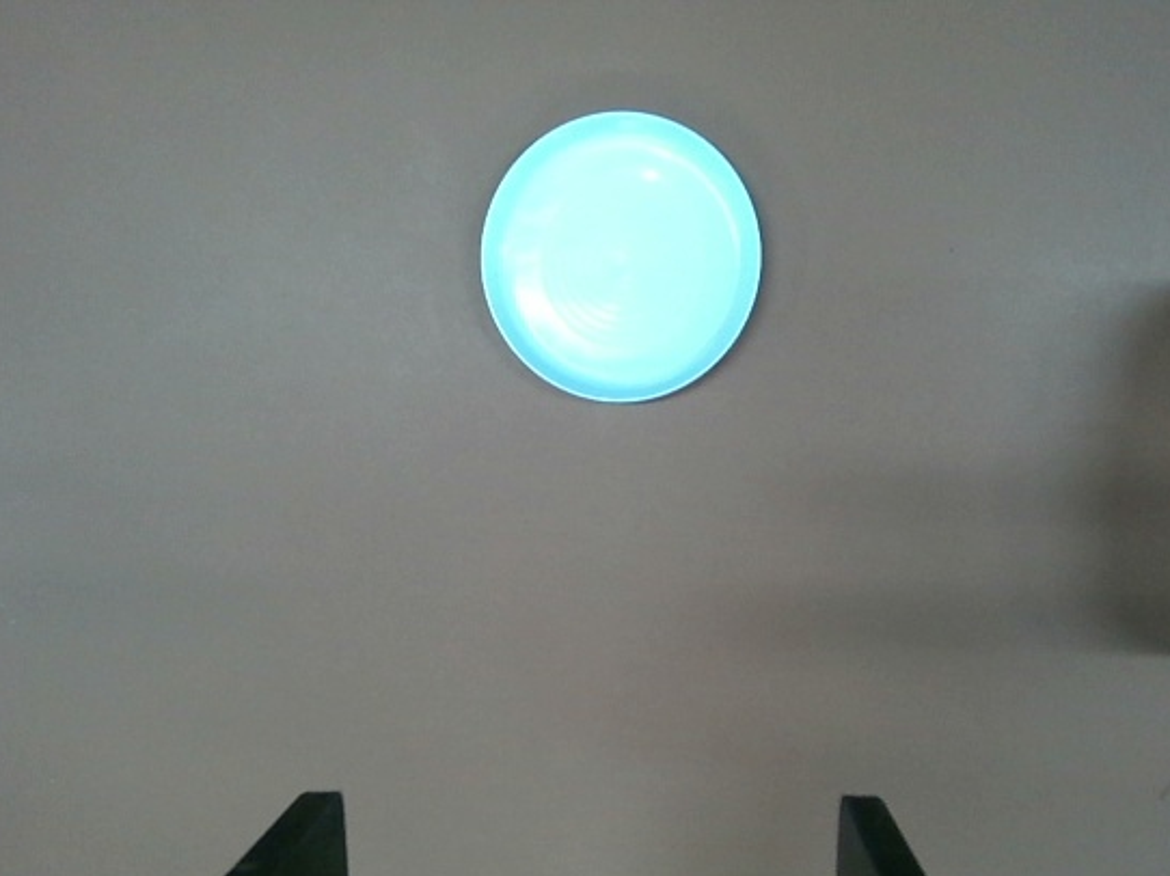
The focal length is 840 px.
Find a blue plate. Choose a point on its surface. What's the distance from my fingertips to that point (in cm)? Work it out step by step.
Where the fingertips would meet: pixel (591, 843), depth ~ 16.4 cm
Blue plate: pixel (620, 227), depth ~ 55.8 cm
Forward = object depth - fingertip depth = 55.8 - 16.4 = 39.4 cm
Right of the fingertips ~ -0.5 cm
Down from the fingertips ~ -26.2 cm
Straight-line distance = sqrt(forward**2 + right**2 + down**2) = sqrt(39.4**2 + (-0.5)**2 + (-26.2)**2) = 47.3 cm
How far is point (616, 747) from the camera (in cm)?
62.6
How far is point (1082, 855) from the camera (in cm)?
61.9
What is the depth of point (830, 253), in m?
0.558
